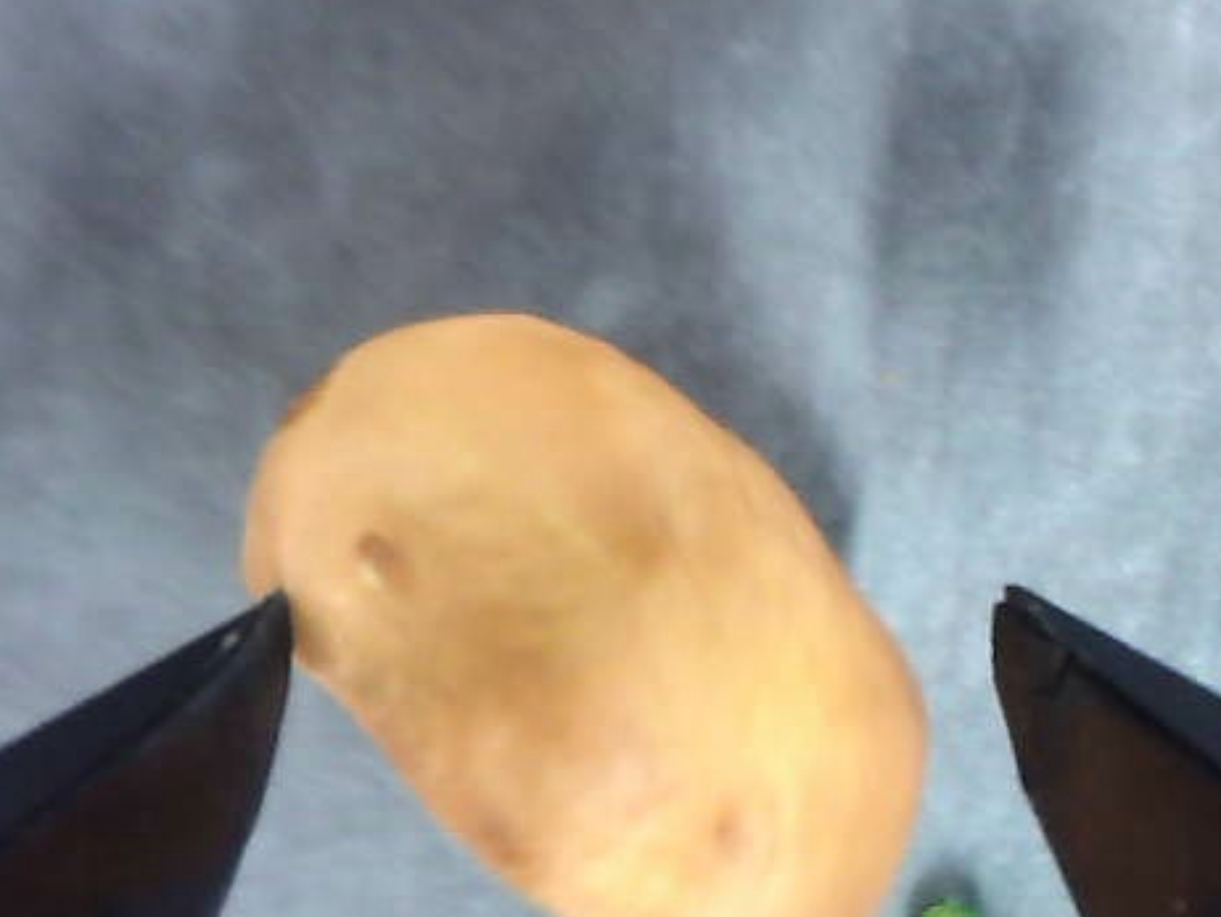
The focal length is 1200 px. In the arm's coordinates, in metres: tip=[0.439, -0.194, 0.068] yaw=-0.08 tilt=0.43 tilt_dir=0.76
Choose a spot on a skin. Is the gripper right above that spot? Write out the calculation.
Skin: pixel (588, 654)
Going straight down, the gripper lands at: (645, 632)
Error right in the picture ≈ -0.008 m
Error up in the picture ≈ -0.001 m
Picture right, in the arm's axes = (cos(yaw), sin(yaw)) = (cos(-0.08), sin(-0.08)) = (0.997, -0.080)
Picture up, in the arm's axes = (-sin(yaw), cos(yaw)) = (0.080, 0.997)
Move = error right * picture right + error up * picture up = -0.008 * (0.997, -0.080) + (-0.001) * (0.080, 0.997) = (-0.008, 0.000) m
New position = tip + move = (0.439, -0.194) + (-0.008, 0.000) = (0.431, -0.194) m
Length of the move = sqrt((-0.008)^2 + 0.000^2) = 0.008 m
Lined up (within 0.02 m)? 0.008 < 0.02, so yes
